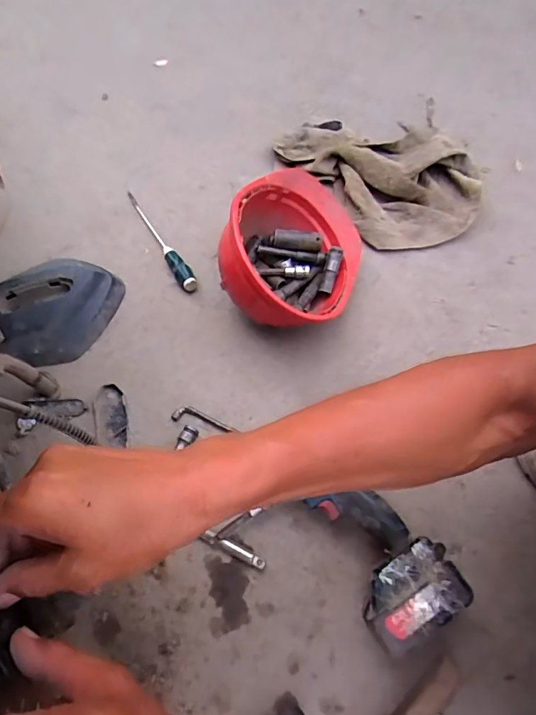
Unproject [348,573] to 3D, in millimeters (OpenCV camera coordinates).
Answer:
(102, 272, 559)

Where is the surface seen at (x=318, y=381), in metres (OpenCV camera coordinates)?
(0.078, 0.036, 0.686)

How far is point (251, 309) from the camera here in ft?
2.077

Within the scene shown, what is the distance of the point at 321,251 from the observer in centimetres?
74.1

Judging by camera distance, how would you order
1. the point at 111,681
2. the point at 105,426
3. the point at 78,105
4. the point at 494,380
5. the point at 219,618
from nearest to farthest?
the point at 111,681 → the point at 494,380 → the point at 219,618 → the point at 105,426 → the point at 78,105

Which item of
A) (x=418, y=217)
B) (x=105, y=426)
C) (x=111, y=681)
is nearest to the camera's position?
(x=111, y=681)

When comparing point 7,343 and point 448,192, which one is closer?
point 7,343

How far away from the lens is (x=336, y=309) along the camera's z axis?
680mm

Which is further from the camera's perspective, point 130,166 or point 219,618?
point 130,166

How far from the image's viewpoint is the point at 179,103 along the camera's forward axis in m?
1.018

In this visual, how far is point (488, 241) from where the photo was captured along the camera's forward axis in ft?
2.739

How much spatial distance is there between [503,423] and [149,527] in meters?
0.252

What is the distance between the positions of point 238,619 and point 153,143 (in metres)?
0.902

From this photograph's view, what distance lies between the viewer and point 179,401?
0.671 metres

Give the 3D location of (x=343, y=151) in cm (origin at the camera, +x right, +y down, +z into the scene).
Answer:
(14.7, -40.2, 86.9)

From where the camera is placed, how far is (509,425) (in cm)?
32.1

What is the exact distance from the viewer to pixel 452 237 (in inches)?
32.42

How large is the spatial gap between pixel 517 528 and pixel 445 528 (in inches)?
3.74

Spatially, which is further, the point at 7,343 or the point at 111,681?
the point at 7,343

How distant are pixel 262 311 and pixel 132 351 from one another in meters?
0.232

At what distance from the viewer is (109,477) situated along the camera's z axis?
10.04 inches

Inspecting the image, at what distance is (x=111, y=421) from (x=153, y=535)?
1.430 ft

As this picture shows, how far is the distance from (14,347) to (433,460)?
2.040 feet
